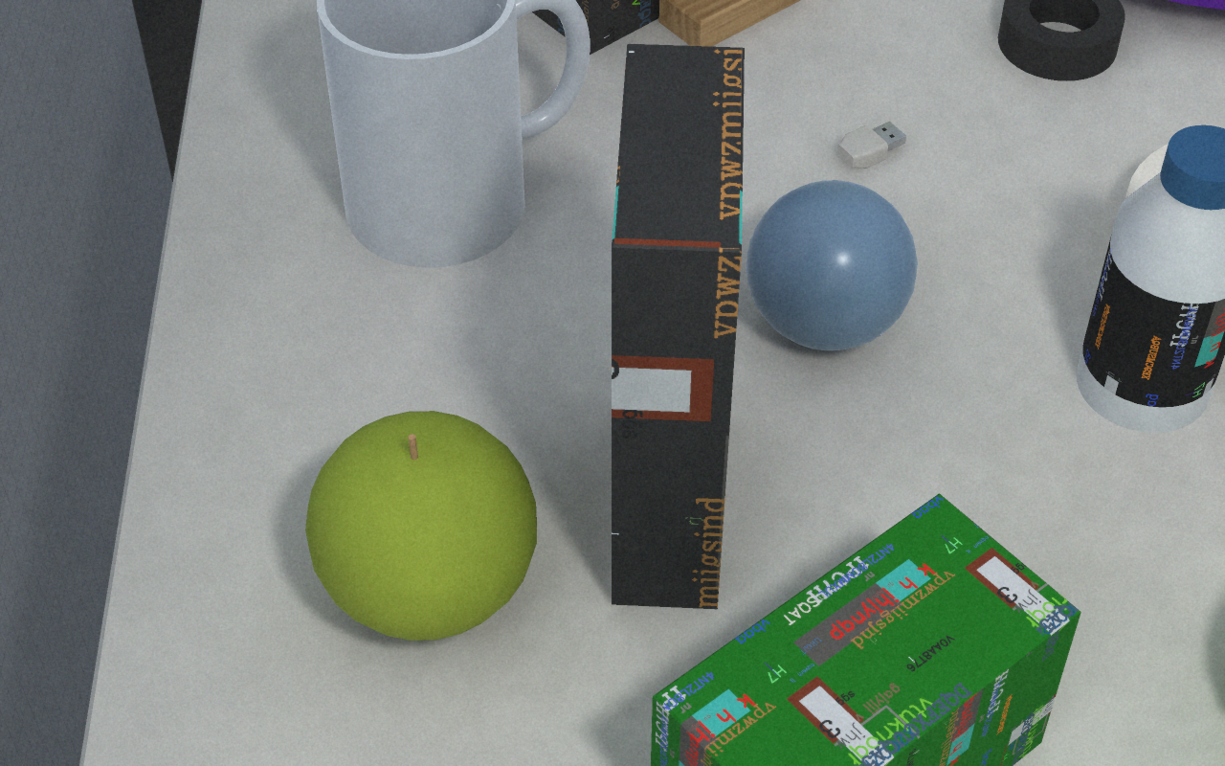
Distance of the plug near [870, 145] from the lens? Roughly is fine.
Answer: 854 millimeters
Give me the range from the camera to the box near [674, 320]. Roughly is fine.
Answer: 592 millimeters
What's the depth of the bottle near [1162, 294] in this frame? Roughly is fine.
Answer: 705 millimeters
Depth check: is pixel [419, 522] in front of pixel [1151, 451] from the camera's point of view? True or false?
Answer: true
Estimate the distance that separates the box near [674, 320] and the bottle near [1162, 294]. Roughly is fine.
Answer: 212 millimeters
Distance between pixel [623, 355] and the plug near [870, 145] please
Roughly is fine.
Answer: 289 millimeters
